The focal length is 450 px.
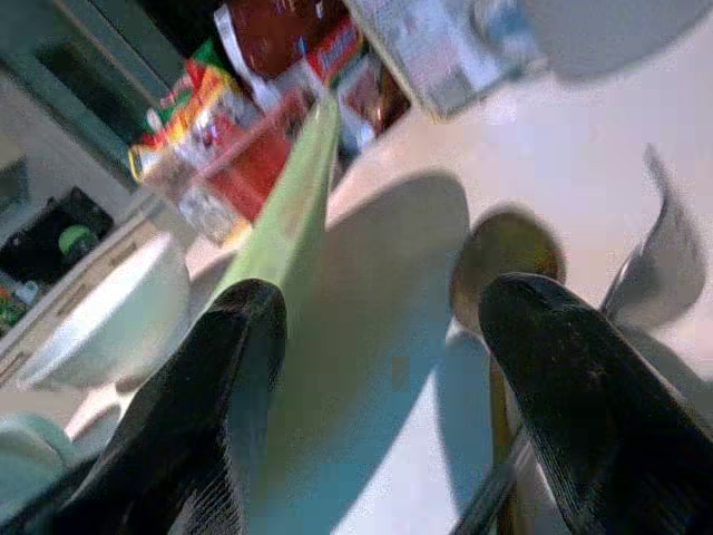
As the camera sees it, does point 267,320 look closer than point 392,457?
Yes

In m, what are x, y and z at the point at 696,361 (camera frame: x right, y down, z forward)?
(0.081, 0.023, 0.106)

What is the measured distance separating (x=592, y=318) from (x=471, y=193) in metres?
0.17

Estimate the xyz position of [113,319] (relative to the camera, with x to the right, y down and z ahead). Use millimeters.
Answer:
(-164, 37, 299)

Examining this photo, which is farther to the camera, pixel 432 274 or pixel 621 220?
pixel 432 274

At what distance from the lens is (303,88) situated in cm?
38.8

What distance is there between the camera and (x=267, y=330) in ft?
0.28

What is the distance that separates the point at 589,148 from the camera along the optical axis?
19.6 cm

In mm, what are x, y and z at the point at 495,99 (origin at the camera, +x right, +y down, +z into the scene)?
(96, -114, 310)

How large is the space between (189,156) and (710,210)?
0.44m

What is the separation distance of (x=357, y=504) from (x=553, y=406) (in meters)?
0.09

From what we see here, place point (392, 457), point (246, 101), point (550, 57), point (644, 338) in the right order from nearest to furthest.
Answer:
point (644, 338), point (392, 457), point (550, 57), point (246, 101)

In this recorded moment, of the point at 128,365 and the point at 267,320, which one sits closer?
the point at 267,320

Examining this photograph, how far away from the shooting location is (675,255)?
128 mm

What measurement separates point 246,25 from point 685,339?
0.42 meters

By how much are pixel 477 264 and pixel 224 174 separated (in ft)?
0.85

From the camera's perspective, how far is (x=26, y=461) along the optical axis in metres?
0.28

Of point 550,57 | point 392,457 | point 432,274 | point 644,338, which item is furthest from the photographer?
point 550,57

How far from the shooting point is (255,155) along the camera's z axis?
14.04 inches

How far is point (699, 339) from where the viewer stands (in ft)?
0.36

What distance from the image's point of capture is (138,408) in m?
0.06

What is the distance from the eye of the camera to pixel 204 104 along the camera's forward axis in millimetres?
454

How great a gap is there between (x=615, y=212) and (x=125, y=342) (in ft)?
1.00
